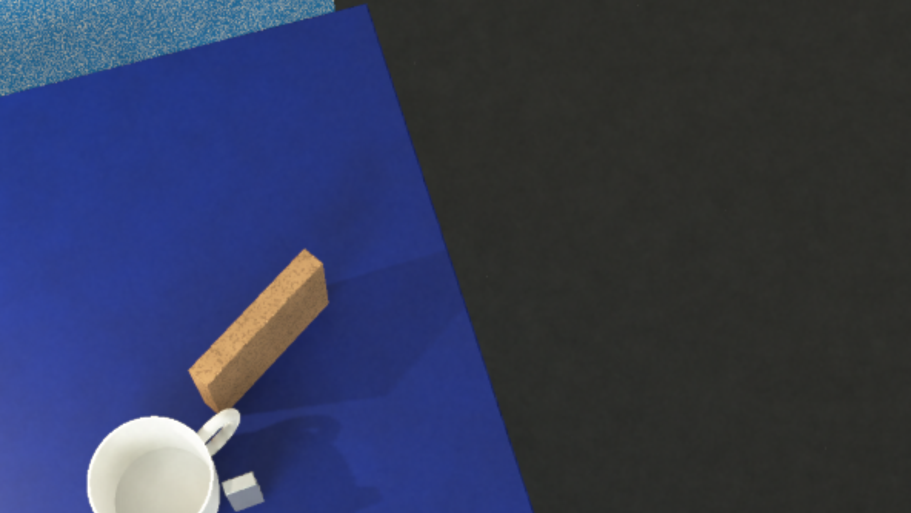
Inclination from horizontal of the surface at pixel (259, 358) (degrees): 90
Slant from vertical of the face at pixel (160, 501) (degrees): 90
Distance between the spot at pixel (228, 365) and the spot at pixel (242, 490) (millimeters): 94
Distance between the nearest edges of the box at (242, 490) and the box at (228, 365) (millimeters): 66
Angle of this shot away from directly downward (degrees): 21
